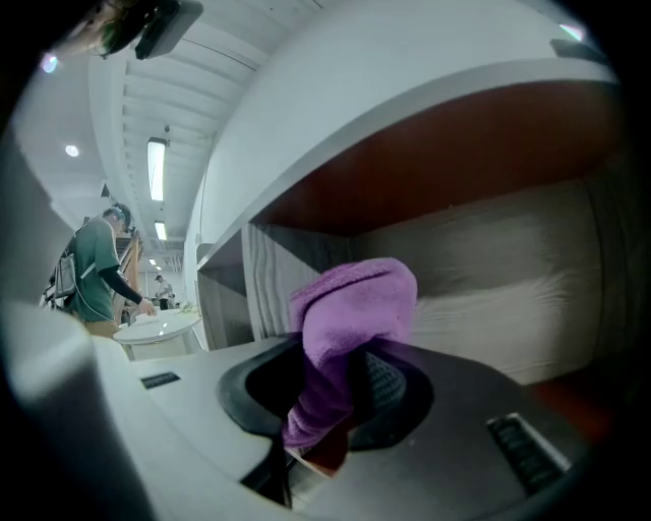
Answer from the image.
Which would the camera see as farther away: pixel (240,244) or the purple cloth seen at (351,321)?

pixel (240,244)

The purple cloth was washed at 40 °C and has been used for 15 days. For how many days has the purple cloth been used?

15 days

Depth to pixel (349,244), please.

19.7 cm

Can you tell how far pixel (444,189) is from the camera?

8.7 cm

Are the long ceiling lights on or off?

On

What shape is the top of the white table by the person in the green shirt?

Round

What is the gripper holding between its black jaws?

A purple cloth

